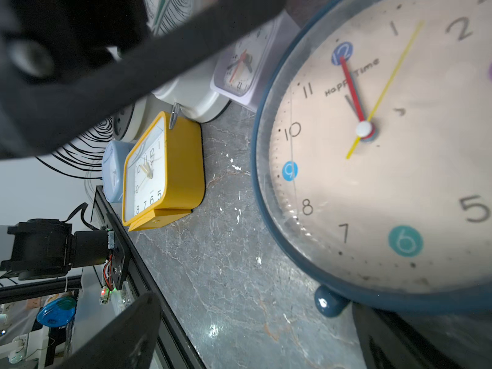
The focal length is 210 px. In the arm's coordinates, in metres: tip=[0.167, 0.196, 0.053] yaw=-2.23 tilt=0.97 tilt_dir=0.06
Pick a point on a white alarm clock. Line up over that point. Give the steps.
White alarm clock: at (248, 60)
Going straight down, the gripper lands at: (309, 283)
Gap right in the picture ≈ -0.026 m
Gap up in the picture ≈ 0.147 m
Picture right, in the arm's axes = (cos(yaw), sin(yaw)) = (cos(-2.23), sin(-2.23)) = (-0.612, -0.790)
Picture up, in the arm's axes = (-sin(yaw), cos(yaw)) = (0.790, -0.612)
Move = gap right · picture right + gap up · picture up = -0.026 · (-0.612, -0.790) + 0.147 · (0.790, -0.612) = (0.132, -0.069) m
New position = tip + move = (0.167, 0.196) + (0.132, -0.069) = (0.299, 0.127) m
Length of the move = √(0.132² + (-0.069)²) = 0.149 m
Lined up to begin with (within 0.02 m)? 0.149 ≥ 0.02, so no
